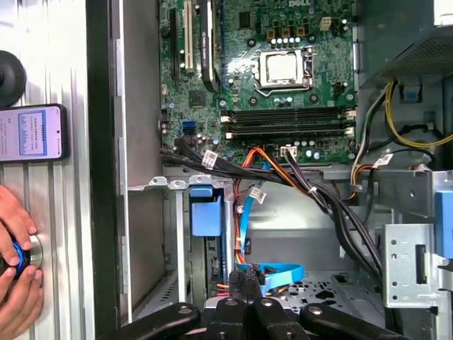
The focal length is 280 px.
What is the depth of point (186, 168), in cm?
37.6
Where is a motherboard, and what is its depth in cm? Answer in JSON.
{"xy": [257, 72], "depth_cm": 35.2}
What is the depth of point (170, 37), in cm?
36.0
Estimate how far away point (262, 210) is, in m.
0.370
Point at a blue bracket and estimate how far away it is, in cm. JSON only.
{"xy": [442, 197], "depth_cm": 18.9}
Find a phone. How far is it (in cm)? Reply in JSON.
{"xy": [33, 134], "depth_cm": 38.8}
